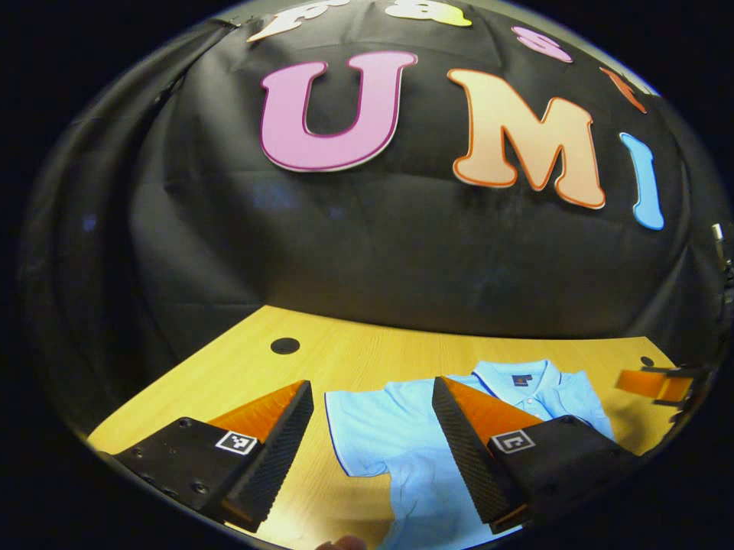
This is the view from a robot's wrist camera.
- Does the surface at (375,185) appear closer to the camera than the flat sleeve at (364,440) in this picture?
A) No
B) Yes
- A) No
- Does the surface at (527,197) appear closer to the camera than the surface at (248,285) in this picture?
A) No
B) Yes
- B) Yes
- Does the surface at (383,254) appear closer to the camera than the surface at (239,432) in this picture?
A) No
B) Yes
- A) No
- What's the distance to the yellow wooden table at (376,355) from the camera position?
A) 75 centimetres
B) 38 centimetres
- B) 38 centimetres
- Work out how far the surface at (239,432) is from the flat sleeve at (364,440).
A) 20 centimetres
B) 115 centimetres
C) 64 centimetres
D) 35 centimetres
- A) 20 centimetres
- How much is the distance from the yellow wooden table at (376,355) to the surface at (383,254)?
A) 47 centimetres
B) 30 centimetres
C) 19 centimetres
- C) 19 centimetres
- Could you estimate how far the surface at (376,357) is from the camera?
A) 115 centimetres
B) 37 centimetres
C) 65 centimetres
- B) 37 centimetres
